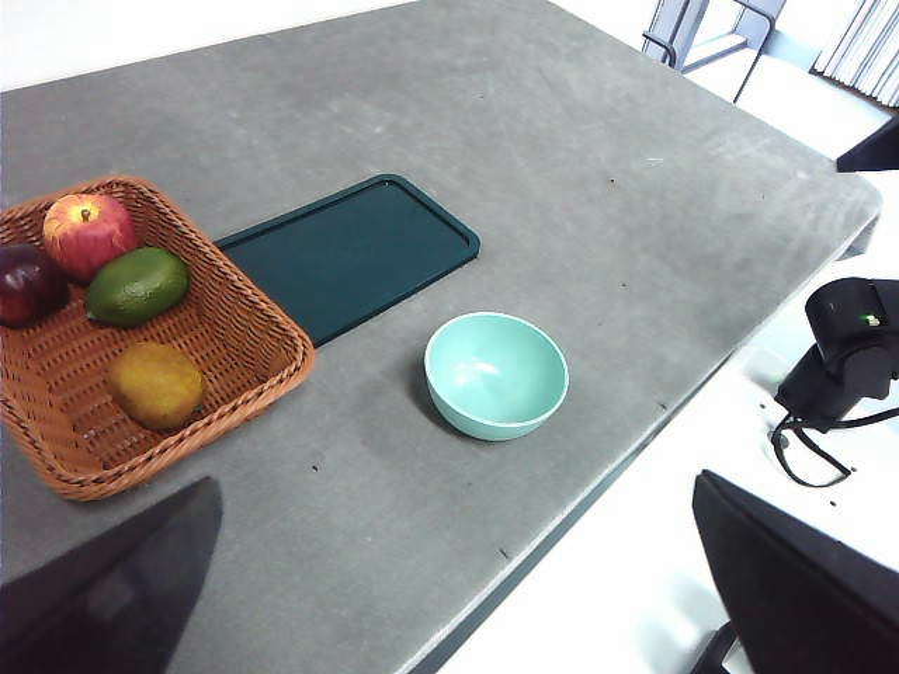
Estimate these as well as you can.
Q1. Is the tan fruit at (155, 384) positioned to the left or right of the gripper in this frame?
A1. Confirmed: left.

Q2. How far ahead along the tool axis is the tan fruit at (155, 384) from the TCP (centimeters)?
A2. 31.3 cm in the pointing direction.

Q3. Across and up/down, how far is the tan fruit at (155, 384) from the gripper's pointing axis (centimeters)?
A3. Move the gripper 21.9 cm to the left and 12.1 cm down.

